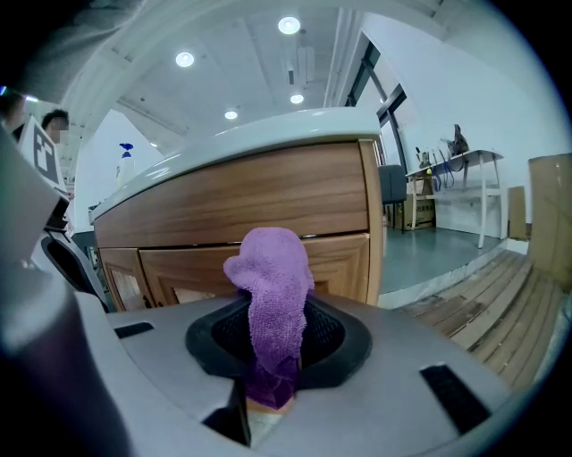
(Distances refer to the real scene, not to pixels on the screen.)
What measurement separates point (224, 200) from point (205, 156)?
50 millimetres

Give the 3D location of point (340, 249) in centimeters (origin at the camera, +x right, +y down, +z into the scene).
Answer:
(4.7, 2.2, 10.8)

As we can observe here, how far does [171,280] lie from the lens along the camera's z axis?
13.4 cm

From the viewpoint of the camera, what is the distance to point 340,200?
0.352ft

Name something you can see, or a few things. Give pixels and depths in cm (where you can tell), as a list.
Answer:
- panelled door (336,252): 10.9 cm
- cloth (271,284)

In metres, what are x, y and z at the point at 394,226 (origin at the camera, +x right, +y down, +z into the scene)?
(1.591, 0.035, 1.623)

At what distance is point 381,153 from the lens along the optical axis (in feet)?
9.70

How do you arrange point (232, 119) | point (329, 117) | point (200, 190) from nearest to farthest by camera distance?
point (329, 117) < point (200, 190) < point (232, 119)

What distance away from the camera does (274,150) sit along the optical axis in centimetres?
11.0

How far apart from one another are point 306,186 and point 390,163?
4040 mm

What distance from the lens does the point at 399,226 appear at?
150.8 cm

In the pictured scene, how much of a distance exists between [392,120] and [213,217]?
3.99 metres

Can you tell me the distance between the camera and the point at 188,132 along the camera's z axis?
510.1cm

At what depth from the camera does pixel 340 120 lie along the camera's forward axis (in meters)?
0.10

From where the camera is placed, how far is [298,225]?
11.2 centimetres

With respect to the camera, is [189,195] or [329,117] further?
[189,195]

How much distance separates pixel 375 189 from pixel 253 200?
10.9cm

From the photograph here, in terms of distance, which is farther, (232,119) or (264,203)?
(232,119)
